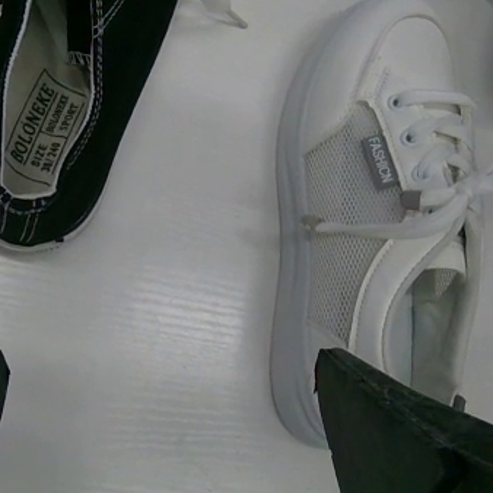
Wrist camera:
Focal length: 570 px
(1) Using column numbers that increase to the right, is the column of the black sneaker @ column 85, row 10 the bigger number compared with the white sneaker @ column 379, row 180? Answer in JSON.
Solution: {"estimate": "no"}
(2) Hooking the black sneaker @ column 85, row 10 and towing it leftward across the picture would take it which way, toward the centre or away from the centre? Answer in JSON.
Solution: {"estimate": "away from the centre"}
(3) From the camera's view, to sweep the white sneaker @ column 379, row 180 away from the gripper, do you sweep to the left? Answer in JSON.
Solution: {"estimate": "no"}
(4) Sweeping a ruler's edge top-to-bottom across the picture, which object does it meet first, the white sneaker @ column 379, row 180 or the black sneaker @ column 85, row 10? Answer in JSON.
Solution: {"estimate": "the black sneaker"}
